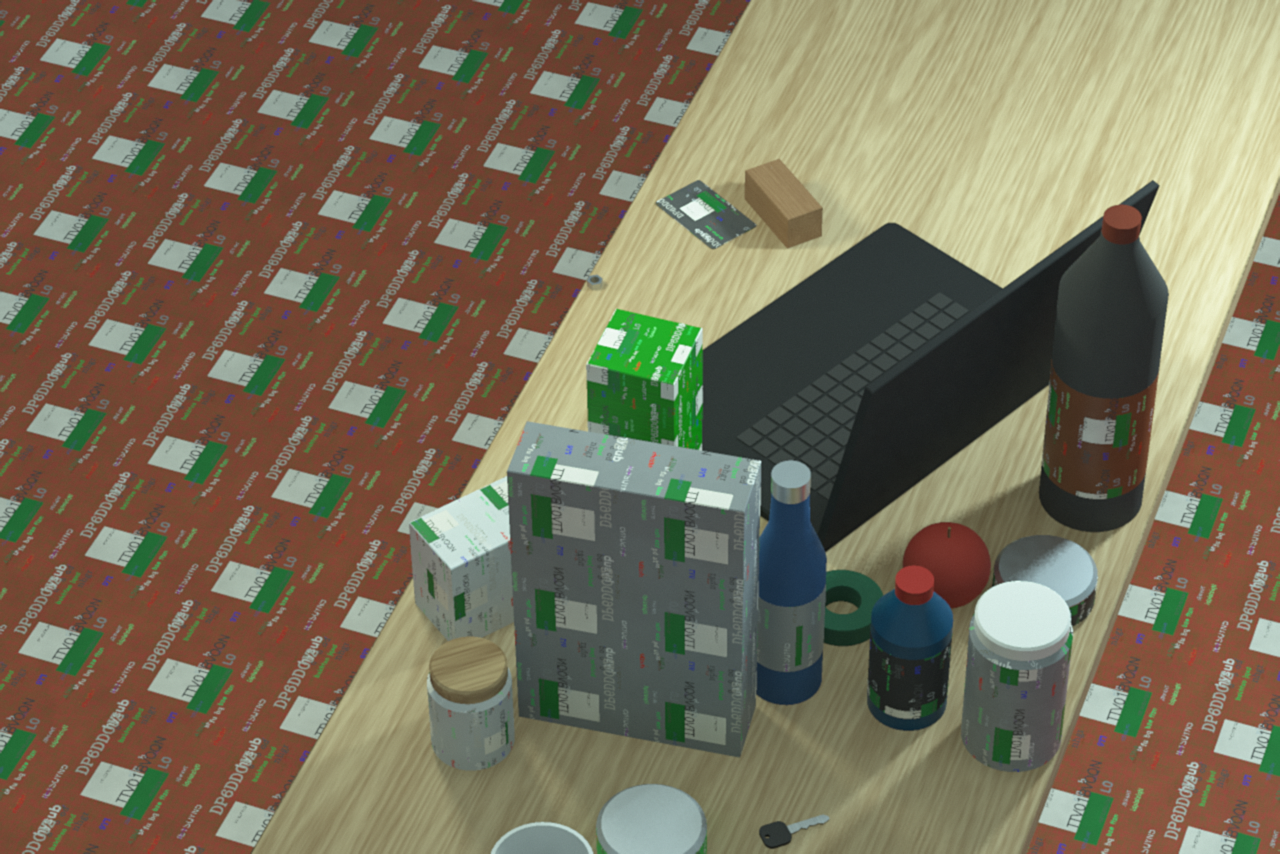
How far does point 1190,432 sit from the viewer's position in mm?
3929

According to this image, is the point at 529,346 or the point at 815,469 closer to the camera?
the point at 815,469

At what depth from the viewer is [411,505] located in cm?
385.7

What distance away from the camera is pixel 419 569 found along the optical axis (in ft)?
9.35

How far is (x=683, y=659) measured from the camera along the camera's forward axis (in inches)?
106.48

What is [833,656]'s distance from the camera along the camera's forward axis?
112.05 inches

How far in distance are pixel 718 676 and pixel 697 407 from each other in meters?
0.27

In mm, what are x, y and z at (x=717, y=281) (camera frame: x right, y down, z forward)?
(70, -132, 3178)

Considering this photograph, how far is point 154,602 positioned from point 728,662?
1213 mm

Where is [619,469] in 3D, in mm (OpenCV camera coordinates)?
(-15, 32, 2609)

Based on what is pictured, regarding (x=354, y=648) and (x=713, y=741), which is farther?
(x=354, y=648)

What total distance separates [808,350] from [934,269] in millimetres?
159

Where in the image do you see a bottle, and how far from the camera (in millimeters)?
[909,653], 2724 millimeters

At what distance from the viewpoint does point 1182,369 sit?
308.9 cm

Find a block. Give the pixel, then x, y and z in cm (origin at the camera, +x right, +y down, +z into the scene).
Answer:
(783, 203), at (13.1, -20.4, 320.1)

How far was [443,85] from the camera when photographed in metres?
4.39

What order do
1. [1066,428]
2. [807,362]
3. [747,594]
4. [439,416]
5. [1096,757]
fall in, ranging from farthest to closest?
1. [439,416]
2. [1096,757]
3. [807,362]
4. [1066,428]
5. [747,594]

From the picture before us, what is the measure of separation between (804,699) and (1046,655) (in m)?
0.23

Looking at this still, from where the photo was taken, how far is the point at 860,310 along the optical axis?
3.13 m
